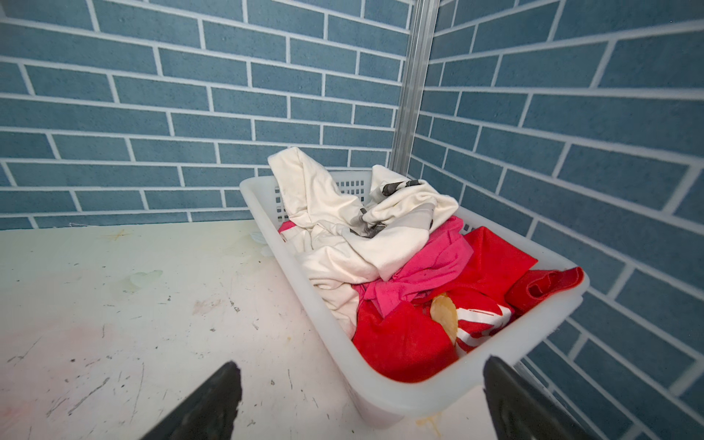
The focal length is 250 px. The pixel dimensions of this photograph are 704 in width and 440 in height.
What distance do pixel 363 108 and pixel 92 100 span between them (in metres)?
0.437

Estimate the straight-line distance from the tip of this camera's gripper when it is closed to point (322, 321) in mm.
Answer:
62

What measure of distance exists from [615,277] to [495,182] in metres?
0.167

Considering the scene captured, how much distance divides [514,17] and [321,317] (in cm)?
42.2

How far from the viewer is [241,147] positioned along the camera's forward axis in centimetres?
46.5

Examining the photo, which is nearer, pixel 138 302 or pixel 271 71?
pixel 138 302

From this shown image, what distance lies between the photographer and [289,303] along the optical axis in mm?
310

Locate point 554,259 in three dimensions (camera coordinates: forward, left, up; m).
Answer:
(0.262, -0.208, -0.029)

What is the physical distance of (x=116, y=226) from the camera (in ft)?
1.354

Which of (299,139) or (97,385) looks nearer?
(97,385)

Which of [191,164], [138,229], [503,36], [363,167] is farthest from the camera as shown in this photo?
[363,167]

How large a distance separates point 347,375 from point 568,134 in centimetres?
32.6

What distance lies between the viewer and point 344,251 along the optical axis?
26.3 cm

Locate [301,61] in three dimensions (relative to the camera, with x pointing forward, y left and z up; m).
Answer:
(0.440, 0.100, 0.280)

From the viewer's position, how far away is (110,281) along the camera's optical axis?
30.9 centimetres

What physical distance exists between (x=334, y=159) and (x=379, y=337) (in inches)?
15.54

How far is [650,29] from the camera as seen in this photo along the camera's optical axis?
21.4 cm

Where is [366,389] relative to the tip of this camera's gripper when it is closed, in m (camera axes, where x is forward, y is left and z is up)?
(0.027, -0.005, -0.022)

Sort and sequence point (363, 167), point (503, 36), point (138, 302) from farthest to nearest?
point (363, 167), point (503, 36), point (138, 302)

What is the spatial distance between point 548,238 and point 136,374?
17.36 inches

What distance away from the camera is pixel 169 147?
1.395 feet

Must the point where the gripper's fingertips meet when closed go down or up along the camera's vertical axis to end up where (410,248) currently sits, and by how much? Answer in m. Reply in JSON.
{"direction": "up", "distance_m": 0.032}

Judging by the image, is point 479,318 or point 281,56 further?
point 281,56

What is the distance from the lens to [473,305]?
0.222 metres

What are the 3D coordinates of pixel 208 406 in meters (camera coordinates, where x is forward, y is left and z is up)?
(0.074, 0.045, -0.049)

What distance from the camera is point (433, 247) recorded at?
25.5cm

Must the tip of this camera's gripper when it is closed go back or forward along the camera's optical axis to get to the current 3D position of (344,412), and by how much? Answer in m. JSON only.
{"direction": "forward", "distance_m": 0.117}
